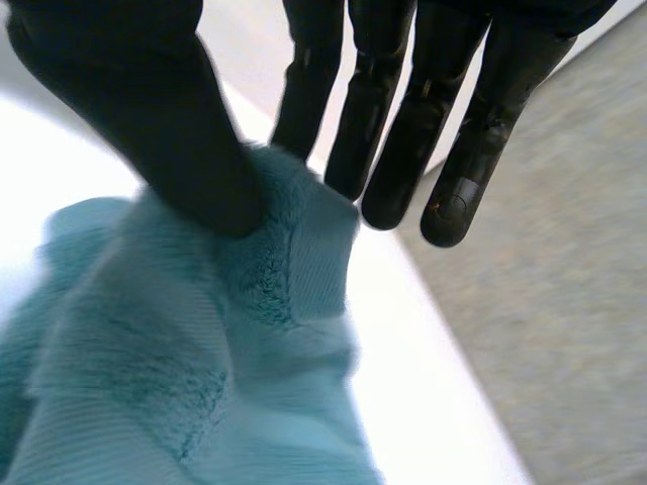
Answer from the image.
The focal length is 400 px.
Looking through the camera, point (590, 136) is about 26 in away.
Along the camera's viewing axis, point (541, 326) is 23 in out.
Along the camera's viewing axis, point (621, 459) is 18 in out.
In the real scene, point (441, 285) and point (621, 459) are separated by 13 in, point to point.
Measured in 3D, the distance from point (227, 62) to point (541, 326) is 23 in.
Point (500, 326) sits 24 in from the camera.
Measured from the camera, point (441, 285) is 28 in away.
